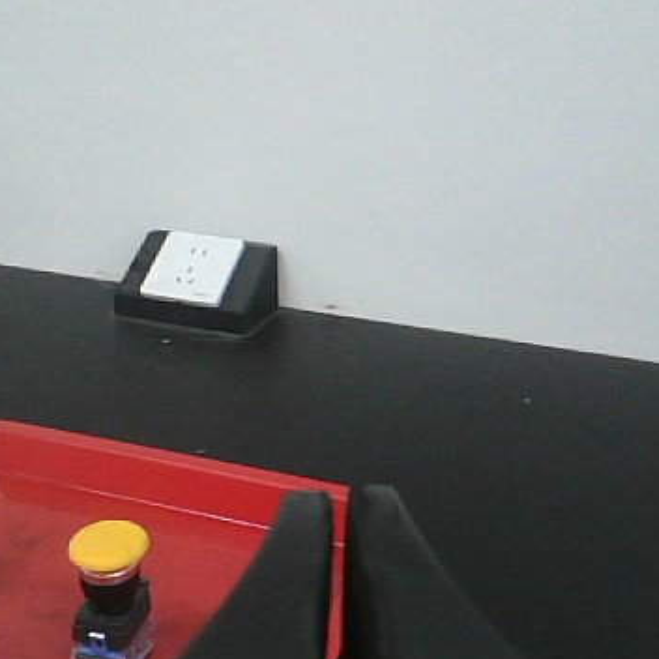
| required jaw opening for the yellow button at x=103, y=547 | 39 millimeters |
